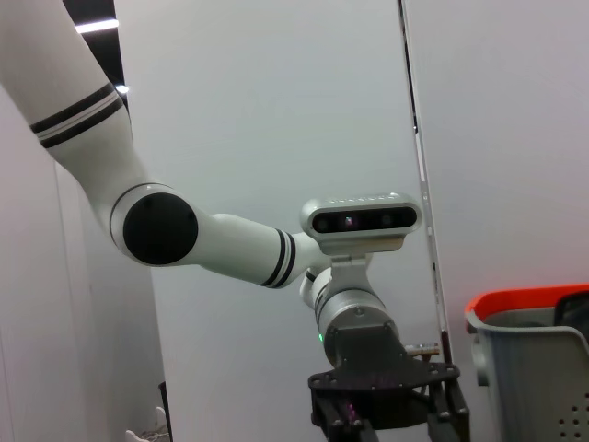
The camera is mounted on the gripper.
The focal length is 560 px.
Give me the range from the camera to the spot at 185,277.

76.3 cm

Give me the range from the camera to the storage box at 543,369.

42.7 cm

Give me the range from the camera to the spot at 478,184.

69.0 cm

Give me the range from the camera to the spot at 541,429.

42.8 cm

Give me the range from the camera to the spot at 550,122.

68.2 cm

